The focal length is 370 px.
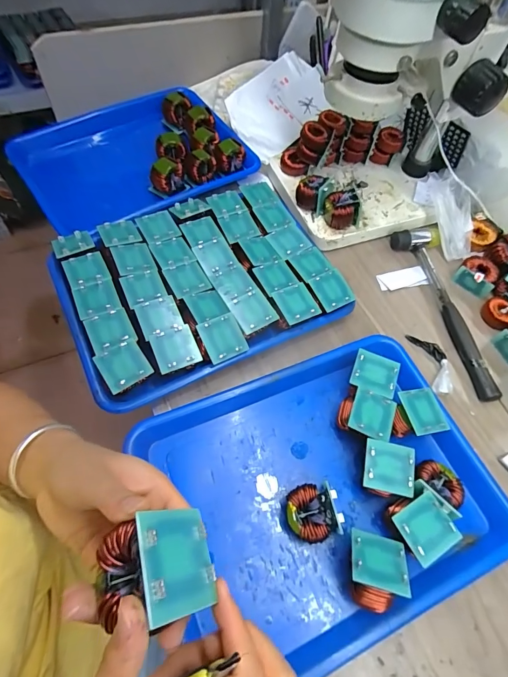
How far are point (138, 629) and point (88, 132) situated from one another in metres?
0.710

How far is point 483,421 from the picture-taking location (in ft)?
1.425

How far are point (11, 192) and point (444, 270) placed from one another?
145.0cm

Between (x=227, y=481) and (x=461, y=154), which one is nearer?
(x=227, y=481)

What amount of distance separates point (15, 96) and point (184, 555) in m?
1.443

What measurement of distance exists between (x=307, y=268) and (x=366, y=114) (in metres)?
0.188

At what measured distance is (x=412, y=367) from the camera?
0.412 m

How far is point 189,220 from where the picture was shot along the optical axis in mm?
485

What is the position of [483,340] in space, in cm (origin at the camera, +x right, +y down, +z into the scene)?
(30.9, 0.3, 49.2)

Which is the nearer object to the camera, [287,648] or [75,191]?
[287,648]

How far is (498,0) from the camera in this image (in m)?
0.428

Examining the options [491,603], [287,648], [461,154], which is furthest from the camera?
[461,154]

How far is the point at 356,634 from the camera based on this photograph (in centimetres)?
29.9

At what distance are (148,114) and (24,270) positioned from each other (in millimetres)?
1079

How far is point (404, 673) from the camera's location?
1.017 ft

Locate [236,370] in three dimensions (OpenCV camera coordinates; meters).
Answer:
(-0.021, 0.039, 0.437)

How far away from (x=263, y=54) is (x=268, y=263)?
48.4 cm

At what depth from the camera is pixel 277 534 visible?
35.1cm

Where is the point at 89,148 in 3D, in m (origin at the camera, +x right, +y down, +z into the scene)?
(-0.285, -0.330, 0.632)

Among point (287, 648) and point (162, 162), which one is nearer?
point (287, 648)

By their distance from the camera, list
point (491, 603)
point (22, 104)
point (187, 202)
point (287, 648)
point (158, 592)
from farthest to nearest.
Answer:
point (22, 104)
point (187, 202)
point (491, 603)
point (287, 648)
point (158, 592)

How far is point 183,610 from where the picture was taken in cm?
15.9

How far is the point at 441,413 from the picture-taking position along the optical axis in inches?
15.11
